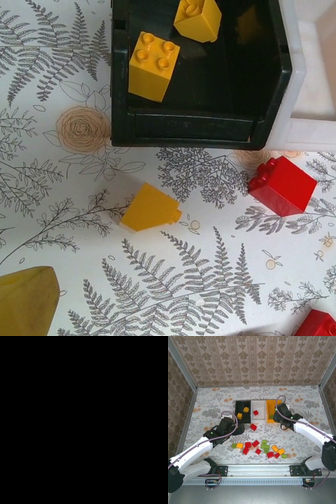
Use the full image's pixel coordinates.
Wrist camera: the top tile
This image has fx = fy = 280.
the red brick seen at (283, 185) span across (inches) ... 2.0
the yellow brick seen at (150, 208) real width (inches) ... 1.1
